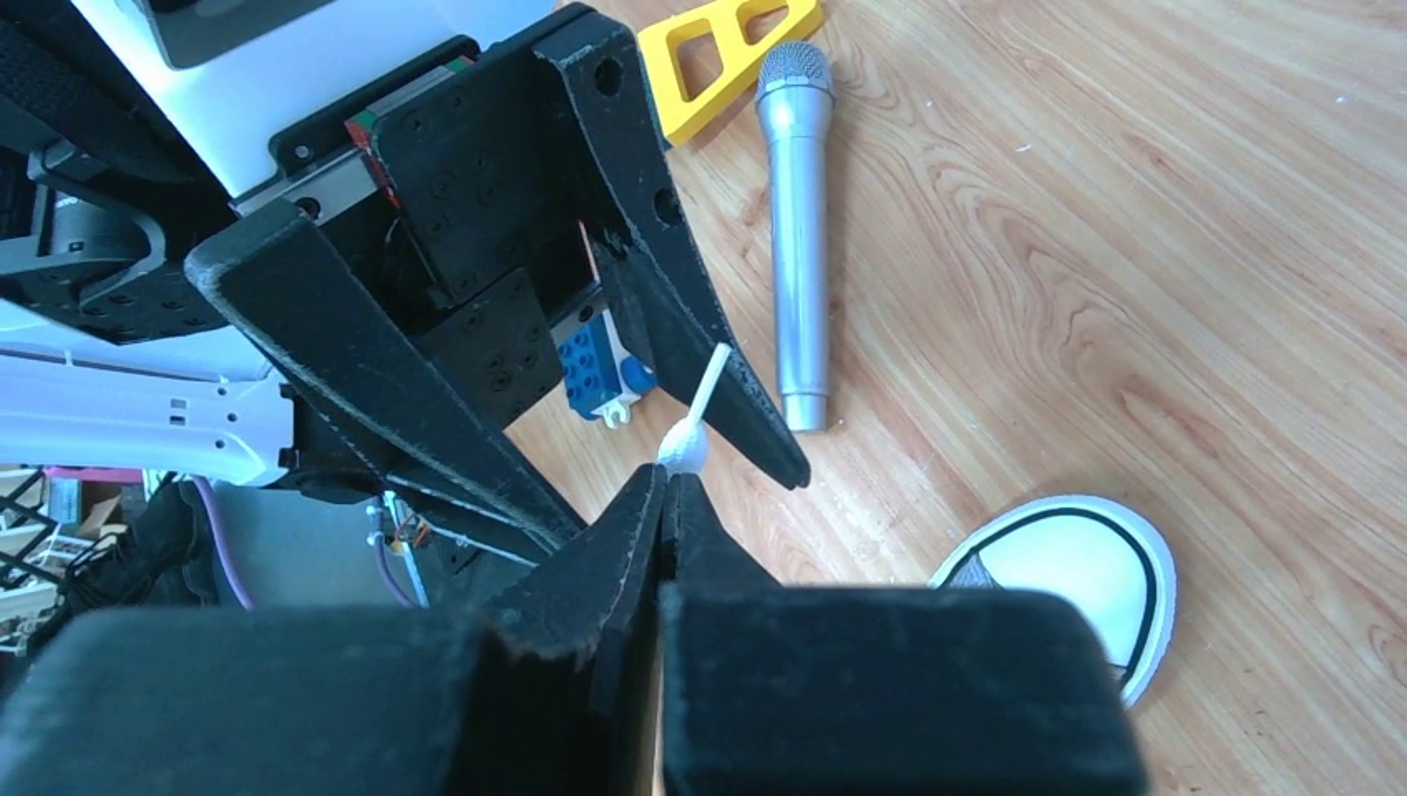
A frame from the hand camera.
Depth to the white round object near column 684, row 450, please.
The white round object near column 684, row 450 sits 14.7 cm from the camera.
